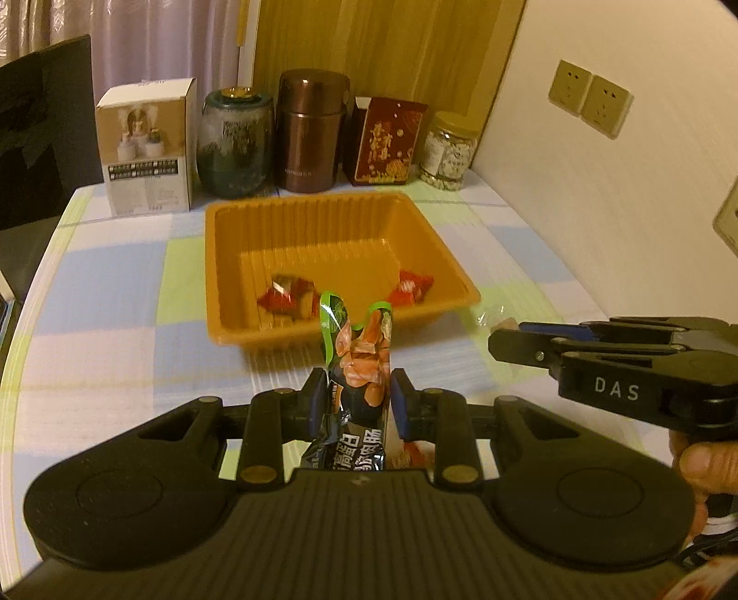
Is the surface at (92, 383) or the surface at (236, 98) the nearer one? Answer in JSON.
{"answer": "surface at (92, 383)"}
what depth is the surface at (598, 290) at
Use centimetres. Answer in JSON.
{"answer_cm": 49.3}
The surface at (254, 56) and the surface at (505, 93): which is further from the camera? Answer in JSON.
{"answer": "surface at (505, 93)"}
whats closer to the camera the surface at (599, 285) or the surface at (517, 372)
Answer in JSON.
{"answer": "surface at (517, 372)"}
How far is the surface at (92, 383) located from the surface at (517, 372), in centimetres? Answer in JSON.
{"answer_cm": 46.4}
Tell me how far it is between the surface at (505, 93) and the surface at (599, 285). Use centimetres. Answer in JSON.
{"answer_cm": 44.0}
